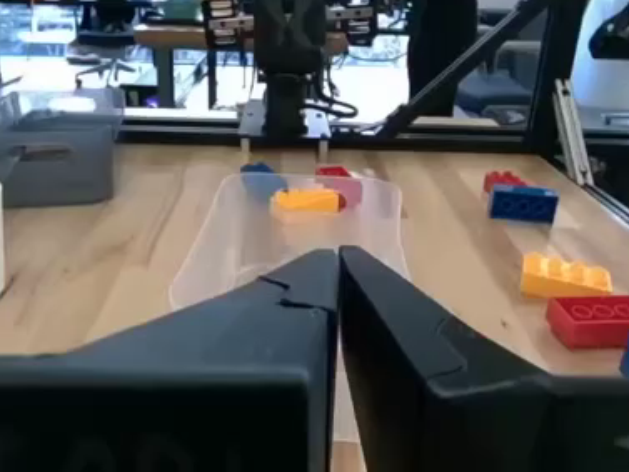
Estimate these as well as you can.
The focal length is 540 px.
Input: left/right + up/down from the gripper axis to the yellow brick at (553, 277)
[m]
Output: 0.204 meters right, then 0.169 meters down
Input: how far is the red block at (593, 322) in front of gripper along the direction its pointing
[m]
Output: roughly 0.220 meters
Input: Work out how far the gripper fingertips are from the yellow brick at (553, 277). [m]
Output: roughly 0.387 meters
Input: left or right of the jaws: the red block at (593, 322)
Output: right
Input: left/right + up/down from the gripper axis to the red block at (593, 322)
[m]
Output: 0.203 meters right, then 0.168 meters down
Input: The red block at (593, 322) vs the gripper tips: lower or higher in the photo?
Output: lower
